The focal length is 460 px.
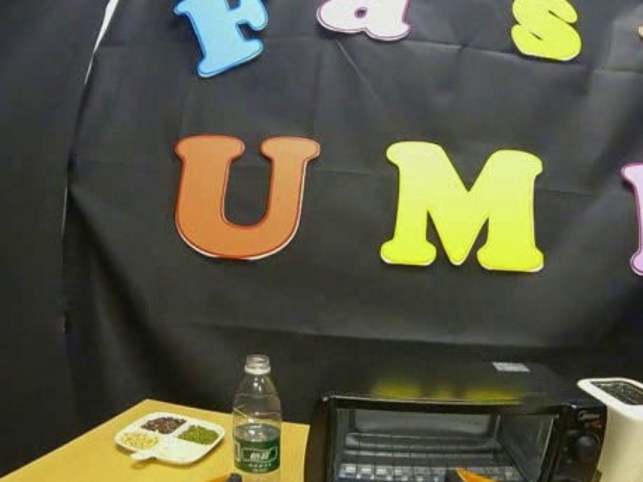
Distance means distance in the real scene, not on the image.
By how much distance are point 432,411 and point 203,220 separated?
68.2cm

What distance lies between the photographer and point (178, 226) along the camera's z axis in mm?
934

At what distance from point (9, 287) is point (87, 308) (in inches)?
8.01

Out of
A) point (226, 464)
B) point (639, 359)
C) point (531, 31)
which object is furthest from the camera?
point (531, 31)

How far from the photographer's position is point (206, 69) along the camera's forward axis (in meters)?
0.986

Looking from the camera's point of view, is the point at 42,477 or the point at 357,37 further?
the point at 357,37

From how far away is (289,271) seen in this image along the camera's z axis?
3.006 ft

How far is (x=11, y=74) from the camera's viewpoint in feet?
2.440

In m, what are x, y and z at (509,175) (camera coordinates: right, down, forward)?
(0.416, -0.174, 0.931)

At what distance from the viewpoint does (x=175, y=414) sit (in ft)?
2.403

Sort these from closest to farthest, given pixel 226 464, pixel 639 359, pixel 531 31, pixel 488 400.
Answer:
pixel 488 400 < pixel 226 464 < pixel 639 359 < pixel 531 31

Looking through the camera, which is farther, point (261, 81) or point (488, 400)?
point (261, 81)

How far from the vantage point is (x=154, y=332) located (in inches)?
35.56

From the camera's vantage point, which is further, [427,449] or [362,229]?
[362,229]

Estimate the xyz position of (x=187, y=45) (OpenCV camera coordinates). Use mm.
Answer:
(-343, -565, 996)

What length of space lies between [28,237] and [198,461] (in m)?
0.642

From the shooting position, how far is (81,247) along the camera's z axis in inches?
36.30

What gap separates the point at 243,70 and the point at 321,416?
0.888m

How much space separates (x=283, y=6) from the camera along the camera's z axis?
0.998 m

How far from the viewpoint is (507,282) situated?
0.878 metres

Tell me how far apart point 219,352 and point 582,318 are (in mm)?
785

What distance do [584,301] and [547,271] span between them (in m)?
0.118

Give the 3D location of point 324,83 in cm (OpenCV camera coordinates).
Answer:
(0.1, -41.3, 97.1)
